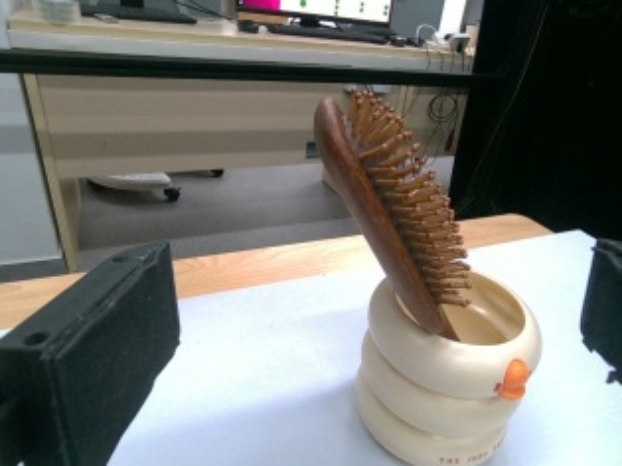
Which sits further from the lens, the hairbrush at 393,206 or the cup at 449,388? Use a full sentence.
Of the two, the cup at 449,388 and the hairbrush at 393,206, the farther is the cup.
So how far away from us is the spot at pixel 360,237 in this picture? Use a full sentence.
The spot at pixel 360,237 sits 54.8 centimeters from the camera.
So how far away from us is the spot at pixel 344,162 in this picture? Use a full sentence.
Along the camera's viewing axis, the spot at pixel 344,162 is 17.2 centimeters out.
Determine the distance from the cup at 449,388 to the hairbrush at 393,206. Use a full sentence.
The distance separating the cup at 449,388 and the hairbrush at 393,206 is roughly 10.7 centimeters.
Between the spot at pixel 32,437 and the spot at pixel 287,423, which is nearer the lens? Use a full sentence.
Looking at the spot at pixel 287,423 and the spot at pixel 32,437, the camera sits closer to the spot at pixel 32,437.
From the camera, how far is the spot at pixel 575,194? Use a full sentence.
The camera sees the spot at pixel 575,194 at a depth of 138.7 centimeters.
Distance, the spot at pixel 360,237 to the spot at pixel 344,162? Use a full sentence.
Taking depth into account, the spot at pixel 360,237 and the spot at pixel 344,162 are 38.2 centimeters apart.
